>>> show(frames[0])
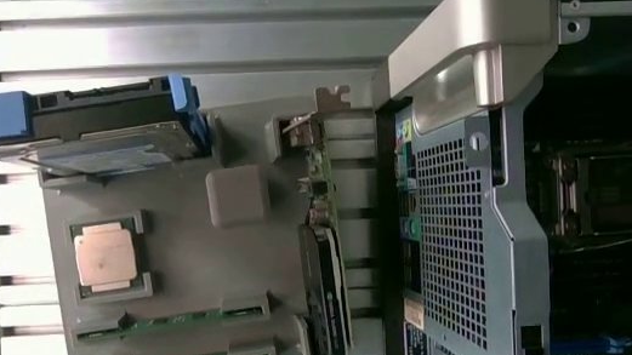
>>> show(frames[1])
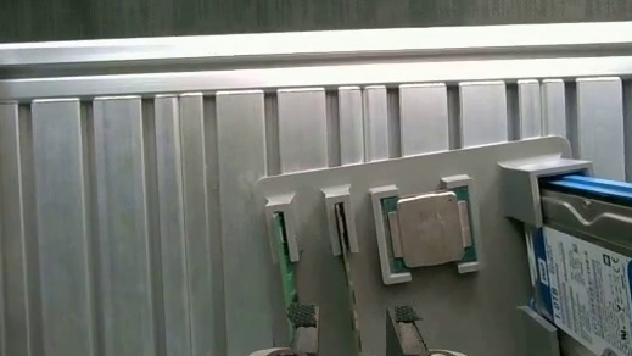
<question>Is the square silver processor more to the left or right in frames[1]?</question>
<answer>Right.</answer>
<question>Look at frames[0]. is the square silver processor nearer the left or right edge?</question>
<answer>Left.</answer>
